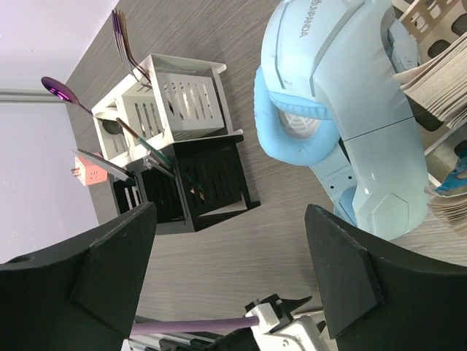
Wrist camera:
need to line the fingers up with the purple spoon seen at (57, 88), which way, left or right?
left
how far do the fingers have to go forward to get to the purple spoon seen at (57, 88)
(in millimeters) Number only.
285
